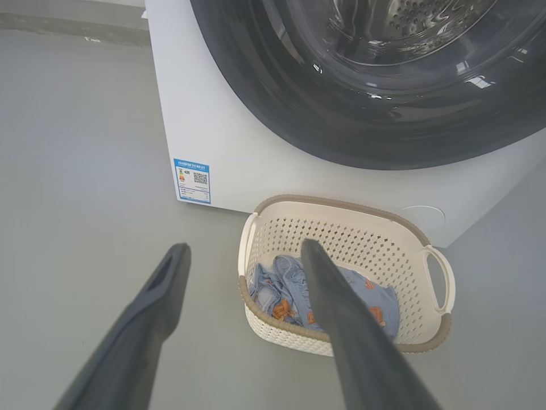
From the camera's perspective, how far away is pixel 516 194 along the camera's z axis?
0.771 metres

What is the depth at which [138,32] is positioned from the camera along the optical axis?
2.982 feet

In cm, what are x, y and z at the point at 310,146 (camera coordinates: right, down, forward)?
(5.1, -8.1, 39.7)

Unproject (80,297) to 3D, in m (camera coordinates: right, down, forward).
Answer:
(-0.314, 0.152, 0.437)

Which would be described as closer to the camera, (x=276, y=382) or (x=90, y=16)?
(x=276, y=382)

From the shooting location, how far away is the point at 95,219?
531 mm

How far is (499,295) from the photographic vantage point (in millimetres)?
561

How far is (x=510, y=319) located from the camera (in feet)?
1.741

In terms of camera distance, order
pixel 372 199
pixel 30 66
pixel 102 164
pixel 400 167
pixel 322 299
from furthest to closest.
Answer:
1. pixel 30 66
2. pixel 102 164
3. pixel 372 199
4. pixel 400 167
5. pixel 322 299

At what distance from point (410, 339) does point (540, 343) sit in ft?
0.985

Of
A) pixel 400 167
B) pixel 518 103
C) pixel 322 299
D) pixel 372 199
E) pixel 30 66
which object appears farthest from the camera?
pixel 30 66

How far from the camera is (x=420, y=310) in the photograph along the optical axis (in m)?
0.425

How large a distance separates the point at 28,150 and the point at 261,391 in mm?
719

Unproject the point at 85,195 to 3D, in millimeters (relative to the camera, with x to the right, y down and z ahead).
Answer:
(-395, -19, 562)

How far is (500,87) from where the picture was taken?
326 millimetres

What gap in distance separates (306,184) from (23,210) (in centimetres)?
55.4

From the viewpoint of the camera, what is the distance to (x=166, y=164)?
2.131 feet

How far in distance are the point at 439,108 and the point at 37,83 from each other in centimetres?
104.7

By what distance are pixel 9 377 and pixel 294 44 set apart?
0.580m

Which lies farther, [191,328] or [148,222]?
[148,222]

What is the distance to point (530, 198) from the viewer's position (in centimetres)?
77.2

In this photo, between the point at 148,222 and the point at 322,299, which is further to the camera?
the point at 148,222

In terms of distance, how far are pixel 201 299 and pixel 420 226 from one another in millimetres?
425
